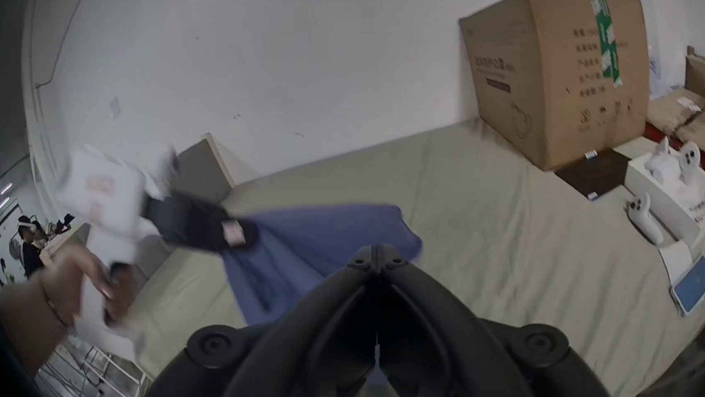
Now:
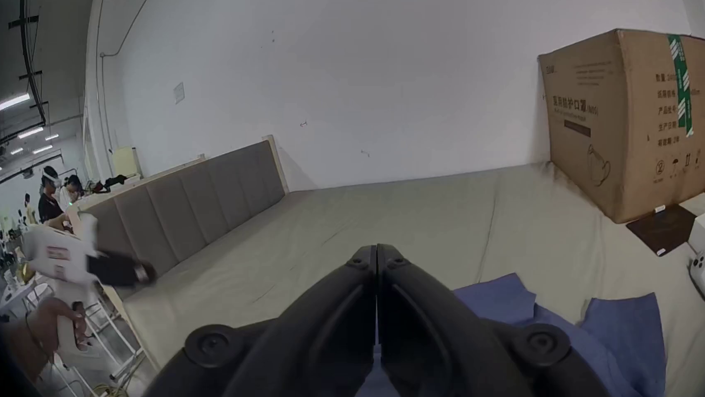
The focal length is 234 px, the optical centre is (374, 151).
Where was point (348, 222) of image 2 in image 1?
[291, 205]
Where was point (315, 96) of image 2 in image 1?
[243, 87]
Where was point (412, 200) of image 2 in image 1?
[348, 173]
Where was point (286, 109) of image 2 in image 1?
[218, 104]
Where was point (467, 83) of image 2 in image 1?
[387, 53]
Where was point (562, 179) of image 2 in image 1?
[490, 134]
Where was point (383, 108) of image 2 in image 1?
[310, 88]
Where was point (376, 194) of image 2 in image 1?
[315, 172]
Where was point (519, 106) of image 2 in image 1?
[442, 69]
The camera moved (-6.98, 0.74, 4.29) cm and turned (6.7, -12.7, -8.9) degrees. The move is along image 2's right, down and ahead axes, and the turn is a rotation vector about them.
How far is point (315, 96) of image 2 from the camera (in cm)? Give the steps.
Match in image 1: (243, 87)
Lens distortion: too large to triangulate
Depth by eye ≈ 123.3 cm
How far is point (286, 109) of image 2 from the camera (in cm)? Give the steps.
Match in image 1: (218, 104)
Lens distortion: too large to triangulate
Depth by eye ≈ 131.1 cm
